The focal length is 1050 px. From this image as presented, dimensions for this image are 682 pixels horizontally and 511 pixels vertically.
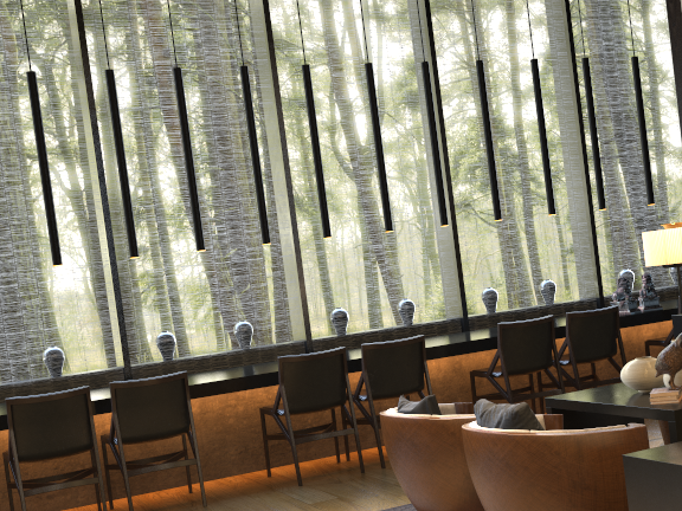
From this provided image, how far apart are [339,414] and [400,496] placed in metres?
1.80

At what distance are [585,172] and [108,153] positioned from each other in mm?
13377

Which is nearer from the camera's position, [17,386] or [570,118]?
[17,386]

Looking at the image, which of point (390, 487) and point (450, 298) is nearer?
point (390, 487)

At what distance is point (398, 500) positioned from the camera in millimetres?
5742

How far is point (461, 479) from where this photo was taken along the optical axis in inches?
182

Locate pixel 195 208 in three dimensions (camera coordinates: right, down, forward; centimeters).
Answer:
(-99, -32, 737)

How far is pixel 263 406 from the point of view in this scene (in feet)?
23.2

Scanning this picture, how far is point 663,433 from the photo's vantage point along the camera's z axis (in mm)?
5667

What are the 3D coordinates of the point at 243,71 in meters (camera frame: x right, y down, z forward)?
(-0.68, -1.29, 7.56)

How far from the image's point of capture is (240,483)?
6986mm

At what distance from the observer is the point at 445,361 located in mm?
7950

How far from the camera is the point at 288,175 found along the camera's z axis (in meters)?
8.87

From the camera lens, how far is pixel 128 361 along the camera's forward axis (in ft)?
27.2

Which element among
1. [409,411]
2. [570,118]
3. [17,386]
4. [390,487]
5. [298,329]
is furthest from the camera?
[570,118]

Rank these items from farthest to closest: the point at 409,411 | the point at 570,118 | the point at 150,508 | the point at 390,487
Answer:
the point at 570,118, the point at 150,508, the point at 390,487, the point at 409,411

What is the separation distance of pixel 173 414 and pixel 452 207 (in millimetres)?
3854

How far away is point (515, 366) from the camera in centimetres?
733

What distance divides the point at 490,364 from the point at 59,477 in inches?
117

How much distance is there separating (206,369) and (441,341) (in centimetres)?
195

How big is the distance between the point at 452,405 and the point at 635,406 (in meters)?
1.02

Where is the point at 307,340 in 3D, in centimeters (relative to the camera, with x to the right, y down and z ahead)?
(-28, 71, 883)

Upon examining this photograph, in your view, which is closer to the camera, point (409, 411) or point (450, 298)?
point (409, 411)
